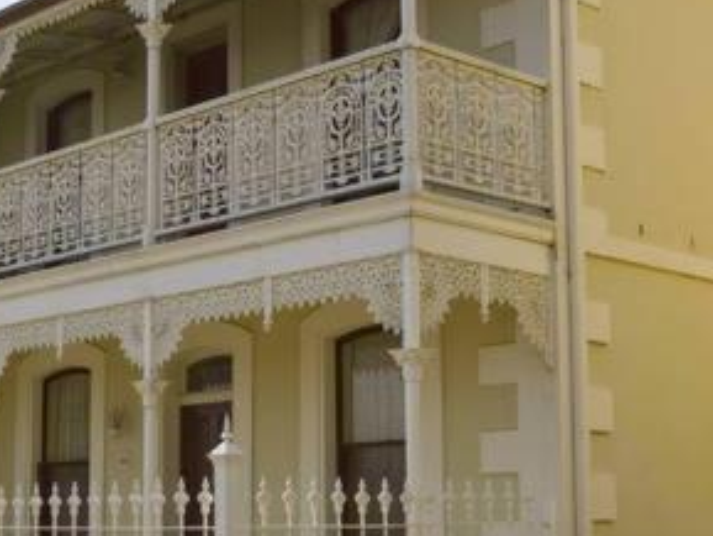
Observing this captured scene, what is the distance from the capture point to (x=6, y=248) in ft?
46.4

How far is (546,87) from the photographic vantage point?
1173 cm

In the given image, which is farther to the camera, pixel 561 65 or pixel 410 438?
pixel 561 65

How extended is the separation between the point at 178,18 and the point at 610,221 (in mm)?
5258

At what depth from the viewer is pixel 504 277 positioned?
35.8ft

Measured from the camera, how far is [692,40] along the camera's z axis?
13.6m

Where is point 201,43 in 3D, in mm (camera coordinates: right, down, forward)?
(-1624, -2341, 15011)

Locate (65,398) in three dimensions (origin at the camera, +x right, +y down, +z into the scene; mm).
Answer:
(-3311, 1486, 16081)

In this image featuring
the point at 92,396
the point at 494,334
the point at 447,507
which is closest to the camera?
the point at 447,507

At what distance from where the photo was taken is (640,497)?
11812mm

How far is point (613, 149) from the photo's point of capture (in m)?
12.3

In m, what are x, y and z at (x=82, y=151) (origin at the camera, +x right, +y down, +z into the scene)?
(-2.54, -1.08, 13.19)

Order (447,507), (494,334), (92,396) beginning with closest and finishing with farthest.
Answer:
(447,507) < (494,334) < (92,396)

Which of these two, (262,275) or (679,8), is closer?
(262,275)

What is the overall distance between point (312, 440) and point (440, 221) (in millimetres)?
3219

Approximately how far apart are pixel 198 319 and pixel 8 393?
5605 millimetres

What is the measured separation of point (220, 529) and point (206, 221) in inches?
170

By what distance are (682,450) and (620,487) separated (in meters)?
1.01

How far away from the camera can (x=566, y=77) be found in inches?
465

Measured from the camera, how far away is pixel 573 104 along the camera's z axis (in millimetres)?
11821

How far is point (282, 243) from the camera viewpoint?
36.3ft

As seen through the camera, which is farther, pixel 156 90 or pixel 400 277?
pixel 156 90

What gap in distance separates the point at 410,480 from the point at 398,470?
305 centimetres
